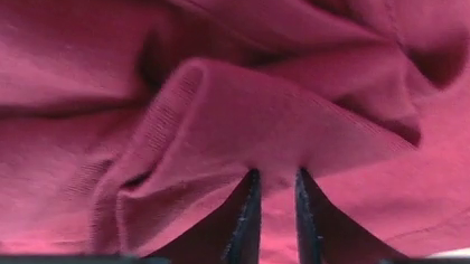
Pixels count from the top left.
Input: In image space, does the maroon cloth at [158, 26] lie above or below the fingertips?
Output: Above.
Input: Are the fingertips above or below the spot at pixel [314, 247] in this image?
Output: Above.
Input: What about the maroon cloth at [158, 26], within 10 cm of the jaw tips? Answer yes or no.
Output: Yes.
